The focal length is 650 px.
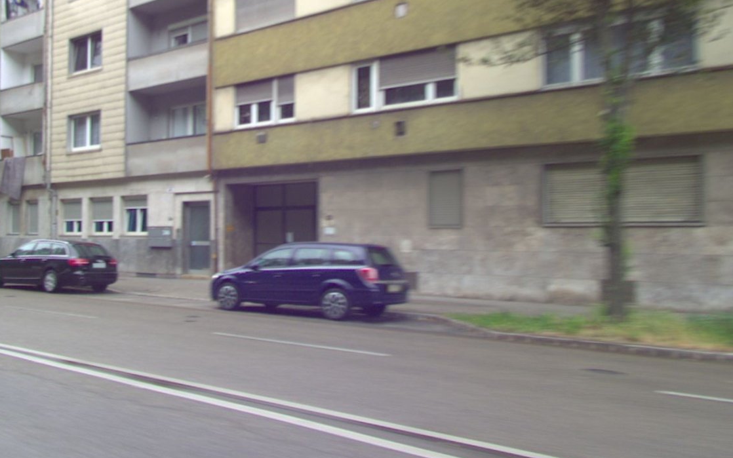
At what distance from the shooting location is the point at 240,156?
19344 millimetres

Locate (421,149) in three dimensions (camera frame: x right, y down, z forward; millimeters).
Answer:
(1307, -1892, 16422)

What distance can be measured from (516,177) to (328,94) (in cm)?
550

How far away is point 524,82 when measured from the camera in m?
15.3

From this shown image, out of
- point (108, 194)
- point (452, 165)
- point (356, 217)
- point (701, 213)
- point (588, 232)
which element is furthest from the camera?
point (108, 194)

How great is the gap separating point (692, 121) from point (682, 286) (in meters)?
3.13

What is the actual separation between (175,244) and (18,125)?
10.9m

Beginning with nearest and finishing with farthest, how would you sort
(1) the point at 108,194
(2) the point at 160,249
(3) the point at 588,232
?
(3) the point at 588,232, (2) the point at 160,249, (1) the point at 108,194

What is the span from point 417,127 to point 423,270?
346 centimetres

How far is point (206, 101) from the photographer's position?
21.6 metres

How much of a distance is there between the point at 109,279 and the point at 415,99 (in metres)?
9.47

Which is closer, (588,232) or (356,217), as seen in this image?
(588,232)

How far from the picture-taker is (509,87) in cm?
1547

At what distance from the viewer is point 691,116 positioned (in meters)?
13.7

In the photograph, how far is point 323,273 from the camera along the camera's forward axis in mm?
12837

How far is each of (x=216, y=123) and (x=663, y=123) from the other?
1210 cm

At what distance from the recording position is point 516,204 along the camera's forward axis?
51.3ft

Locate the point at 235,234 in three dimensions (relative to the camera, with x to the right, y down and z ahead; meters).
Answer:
(-4.23, 0.19, 20.75)

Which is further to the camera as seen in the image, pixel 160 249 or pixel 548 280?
pixel 160 249

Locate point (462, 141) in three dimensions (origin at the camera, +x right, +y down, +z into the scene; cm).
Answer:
(219, -200, 1593)

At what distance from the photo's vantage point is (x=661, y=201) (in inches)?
566

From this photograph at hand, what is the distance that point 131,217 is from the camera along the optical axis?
22355mm

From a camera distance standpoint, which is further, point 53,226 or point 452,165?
point 53,226
